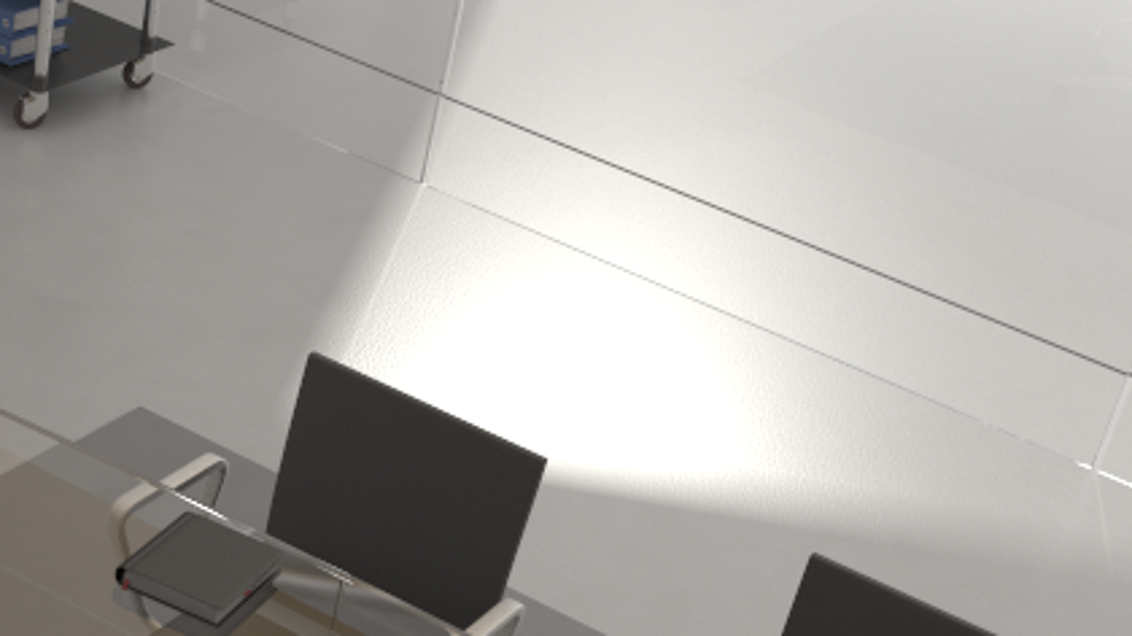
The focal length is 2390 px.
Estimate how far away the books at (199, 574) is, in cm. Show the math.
Edge pixels: (119, 580), (281, 555)
True size ≈ 22.2 cm
Size in the image = √((281 - 119)² + (580 - 555)²) = 164 px
Distance from the camera = focal length · true size / size in the image = 2390 · 22.2 / 164 = 323.5 cm
